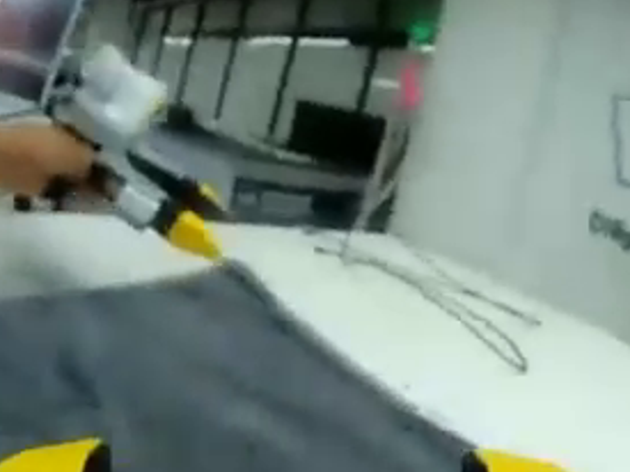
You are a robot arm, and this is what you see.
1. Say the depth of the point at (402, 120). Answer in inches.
110.0
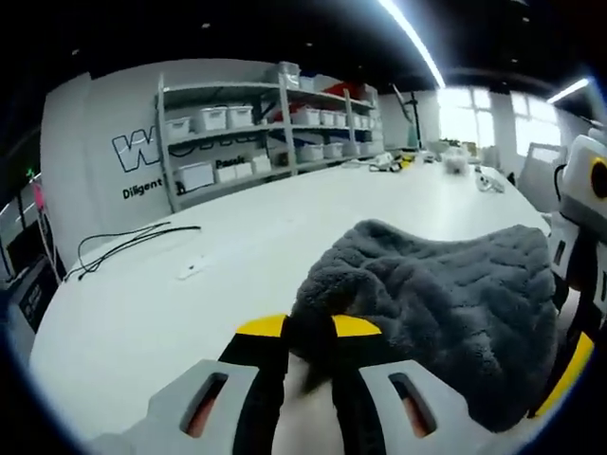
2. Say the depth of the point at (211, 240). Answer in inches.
15.6
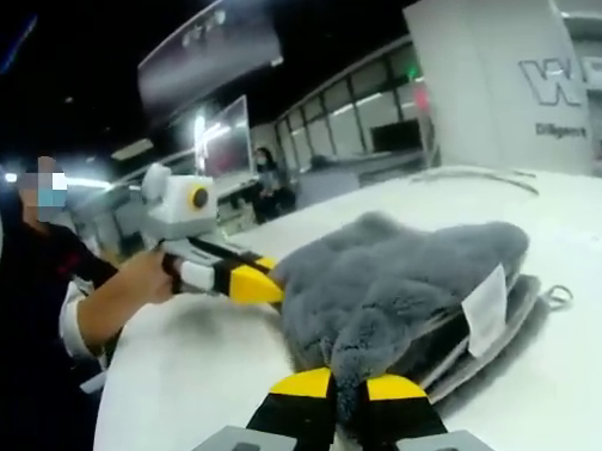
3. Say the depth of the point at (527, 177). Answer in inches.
20.5
